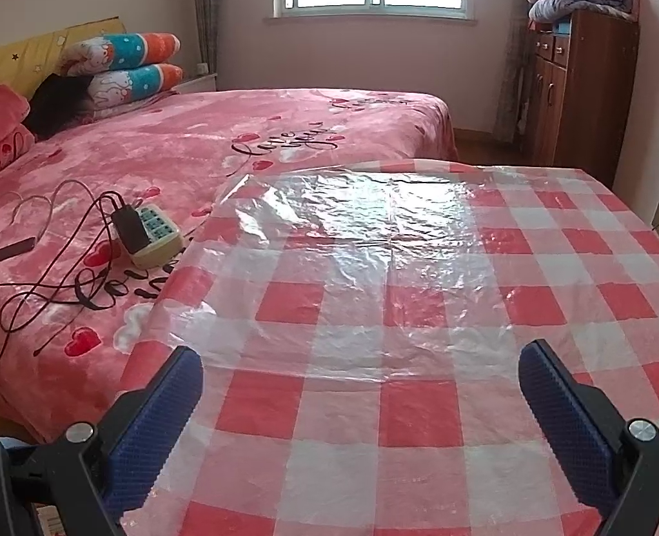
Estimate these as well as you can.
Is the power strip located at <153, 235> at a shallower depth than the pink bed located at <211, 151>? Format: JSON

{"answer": true}

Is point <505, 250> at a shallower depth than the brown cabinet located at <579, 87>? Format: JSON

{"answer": true}

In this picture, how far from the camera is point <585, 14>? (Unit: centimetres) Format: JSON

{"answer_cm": 102.5}

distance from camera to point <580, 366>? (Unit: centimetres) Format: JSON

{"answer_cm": 26.1}

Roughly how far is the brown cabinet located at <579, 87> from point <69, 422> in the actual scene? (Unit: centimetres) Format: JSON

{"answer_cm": 177.4}

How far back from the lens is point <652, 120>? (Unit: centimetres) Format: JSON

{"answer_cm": 97.1}

